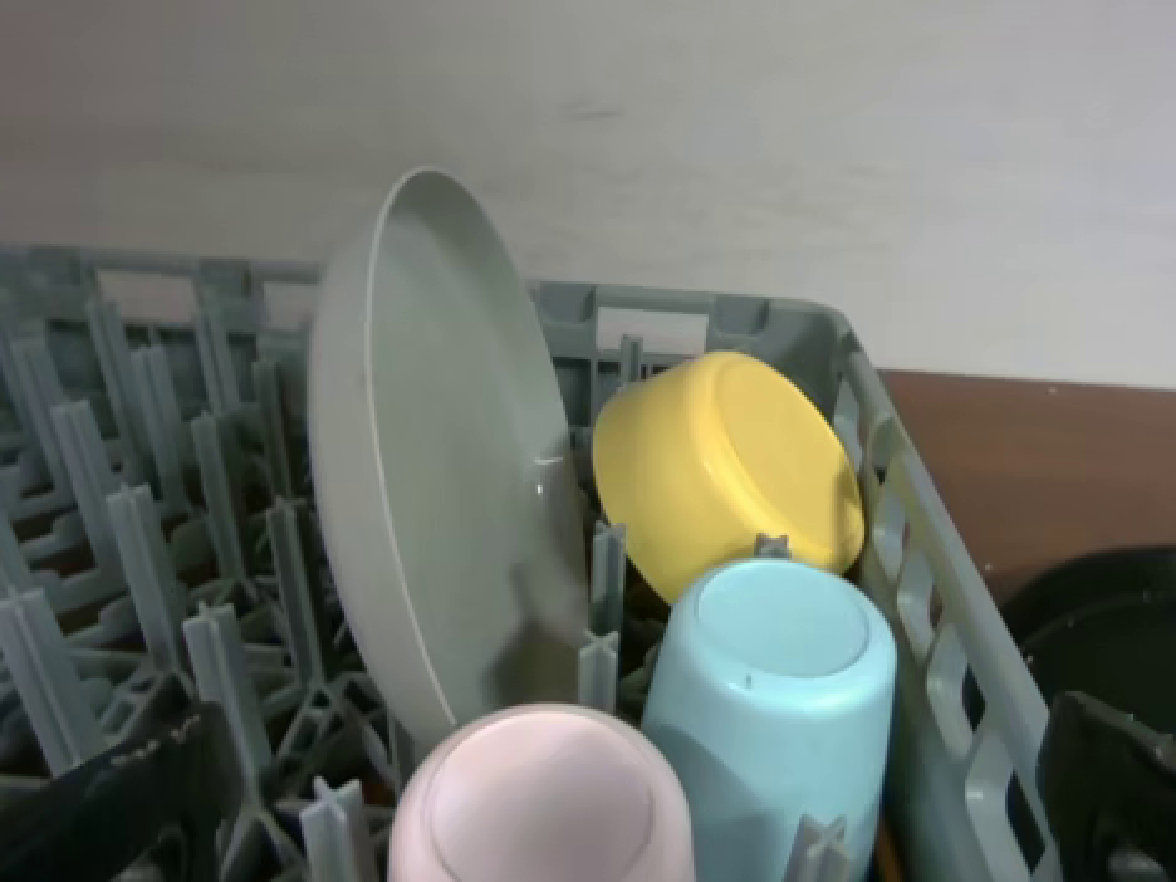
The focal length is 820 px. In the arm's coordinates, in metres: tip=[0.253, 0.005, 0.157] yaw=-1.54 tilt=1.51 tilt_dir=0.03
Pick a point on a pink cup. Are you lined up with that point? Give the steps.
Pink cup: pixel (544, 805)
Spot straight below the gripper: below the image
Offset right in the image: about -0.015 m
Offset up in the image: about 0.037 m
Image right, in the arm's axes = (cos(yaw), sin(yaw)) = (cos(-1.54), sin(-1.54)) = (0.031, -1.000)
Image up, in the arm's axes = (-sin(yaw), cos(yaw)) = (1.000, 0.031)
Move = offset right * image right + offset up * image up = -0.015 * (0.031, -1.000) + 0.037 * (1.000, 0.031) = (0.037, 0.016) m
New position = tip + move = (0.253, 0.005) + (0.037, 0.016) = (0.290, 0.021) m
Distance to move = sqrt(0.037^2 + 0.016^2) = 0.040 m
Lined up (within 0.02 m)? 0.040 >= 0.02, so no
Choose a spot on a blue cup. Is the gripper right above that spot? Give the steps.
Blue cup: pixel (770, 692)
Spot straight below the gripper: below the image
Offset right in the image: about 0.034 m
Offset up in the image: about 0.070 m
Image right, in the arm's axes = (cos(yaw), sin(yaw)) = (cos(-1.54), sin(-1.54)) = (0.031, -1.000)
Image up, in the arm's axes = (-sin(yaw), cos(yaw)) = (1.000, 0.031)
Move = offset right * image right + offset up * image up = 0.034 * (0.031, -1.000) + 0.070 * (1.000, 0.031) = (0.071, -0.032) m
New position = tip + move = (0.253, 0.005) + (0.071, -0.032) = (0.324, -0.027) m
Distance to move = sqrt(0.071^2 + (-0.032)^2) = 0.078 m
Lined up (within 0.02 m)? 0.078 >= 0.02, so no
